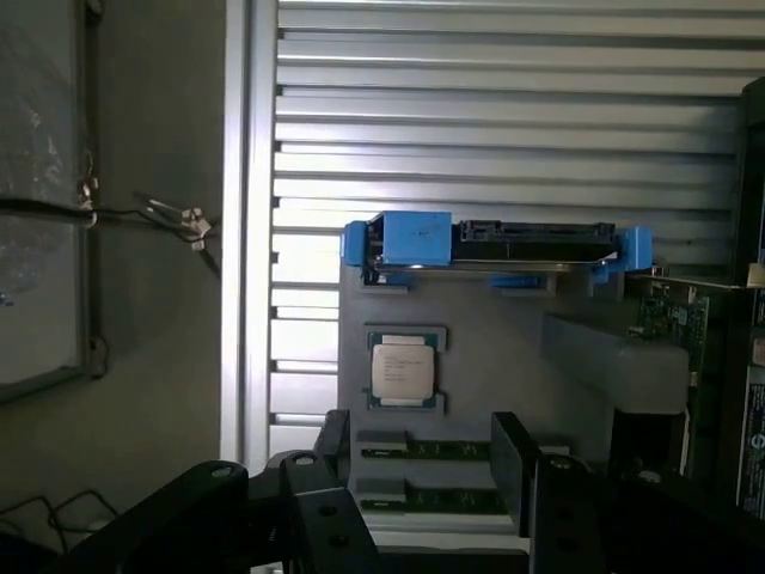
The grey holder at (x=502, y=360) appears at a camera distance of 33.4 centimeters.
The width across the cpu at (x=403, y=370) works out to 4.2 centimeters.
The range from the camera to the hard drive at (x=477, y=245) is 18.4 centimeters.
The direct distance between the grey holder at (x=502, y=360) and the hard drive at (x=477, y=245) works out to 17.1 centimeters.
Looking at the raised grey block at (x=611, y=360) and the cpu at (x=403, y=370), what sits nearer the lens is the raised grey block.
